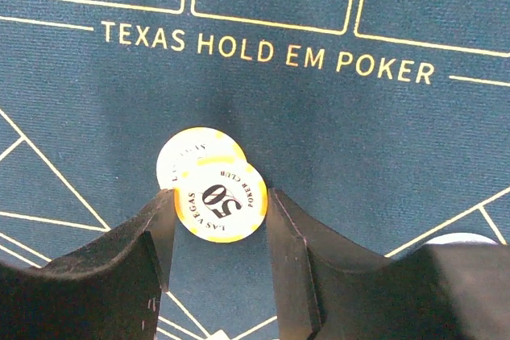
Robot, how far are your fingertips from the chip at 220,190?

roughly 0.4 in

